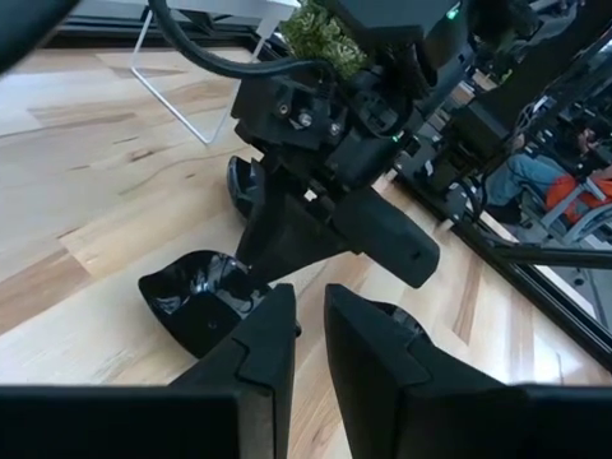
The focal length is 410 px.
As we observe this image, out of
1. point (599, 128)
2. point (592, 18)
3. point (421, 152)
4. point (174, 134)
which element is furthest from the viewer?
point (599, 128)

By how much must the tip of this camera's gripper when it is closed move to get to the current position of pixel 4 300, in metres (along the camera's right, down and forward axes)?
(-0.168, 0.019, 0.103)

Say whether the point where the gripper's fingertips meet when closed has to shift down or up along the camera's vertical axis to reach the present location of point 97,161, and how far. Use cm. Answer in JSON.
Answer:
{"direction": "up", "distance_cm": 7.5}

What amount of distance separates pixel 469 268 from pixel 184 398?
23.64 inches

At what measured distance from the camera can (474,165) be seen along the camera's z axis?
0.598m

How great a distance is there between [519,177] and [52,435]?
10.745ft

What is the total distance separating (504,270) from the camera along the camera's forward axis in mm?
629

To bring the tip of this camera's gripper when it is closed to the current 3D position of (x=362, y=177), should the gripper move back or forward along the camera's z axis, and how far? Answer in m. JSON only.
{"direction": "forward", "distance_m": 0.103}

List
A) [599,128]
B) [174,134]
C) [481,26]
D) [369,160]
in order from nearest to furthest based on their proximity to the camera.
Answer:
[369,160], [481,26], [174,134], [599,128]

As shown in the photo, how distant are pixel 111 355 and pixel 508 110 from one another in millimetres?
525

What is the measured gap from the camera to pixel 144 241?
294 millimetres

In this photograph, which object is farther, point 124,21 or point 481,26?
point 124,21

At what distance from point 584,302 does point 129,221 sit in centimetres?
75.1

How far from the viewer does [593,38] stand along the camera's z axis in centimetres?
45.5

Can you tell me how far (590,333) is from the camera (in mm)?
628

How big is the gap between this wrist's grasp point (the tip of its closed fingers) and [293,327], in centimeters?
2.6

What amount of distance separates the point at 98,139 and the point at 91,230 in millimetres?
102

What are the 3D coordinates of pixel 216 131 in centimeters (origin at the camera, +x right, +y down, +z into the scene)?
(-9.8, -10.6, 44.5)

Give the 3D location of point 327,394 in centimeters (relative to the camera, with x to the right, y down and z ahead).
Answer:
(1.5, 12.0, 29.9)

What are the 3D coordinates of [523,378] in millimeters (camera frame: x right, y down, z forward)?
(239, 164, 470)

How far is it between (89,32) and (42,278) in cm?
30.2

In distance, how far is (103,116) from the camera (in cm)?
35.9

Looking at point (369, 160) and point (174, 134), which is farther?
point (174, 134)

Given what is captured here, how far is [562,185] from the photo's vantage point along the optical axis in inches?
111.64

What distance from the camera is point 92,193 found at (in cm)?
29.6

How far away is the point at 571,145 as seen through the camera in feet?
9.001
